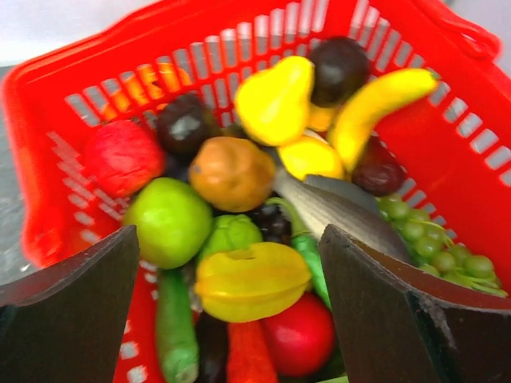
Which side of the gripper, left or right, faces toward the yellow banana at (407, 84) in the camera image? Format: JSON
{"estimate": "right"}
Would the yellow banana mostly fit inside a crop of the image's right half? Format: JSON
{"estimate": "yes"}
For someone looking through this camera's viewfinder, is the red basket at (482, 149) on their left or right? Format: JSON
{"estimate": "right"}
